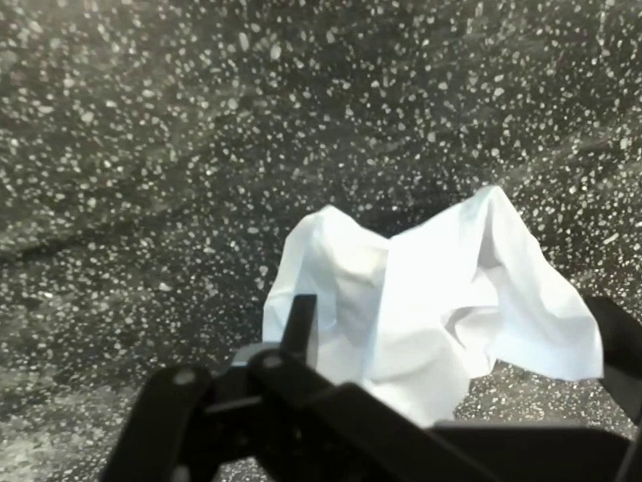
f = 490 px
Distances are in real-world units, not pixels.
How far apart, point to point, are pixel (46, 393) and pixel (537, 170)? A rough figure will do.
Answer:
0.23 metres
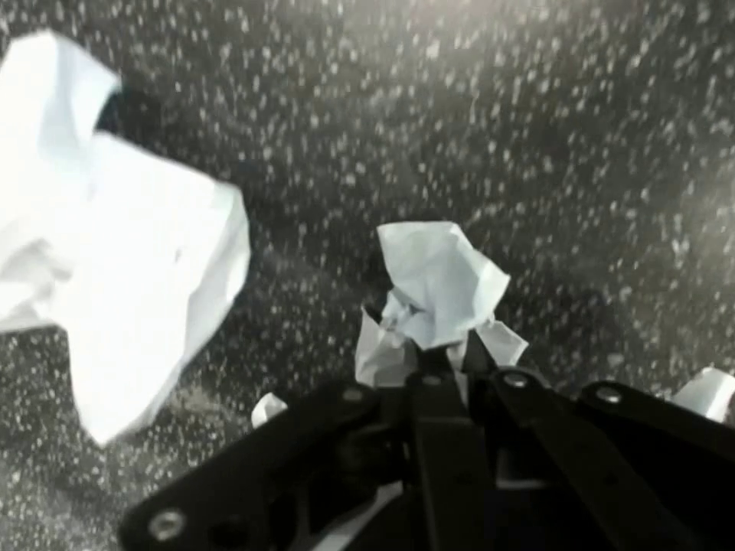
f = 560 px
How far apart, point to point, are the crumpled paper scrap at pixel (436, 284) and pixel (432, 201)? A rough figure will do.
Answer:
0.03 metres
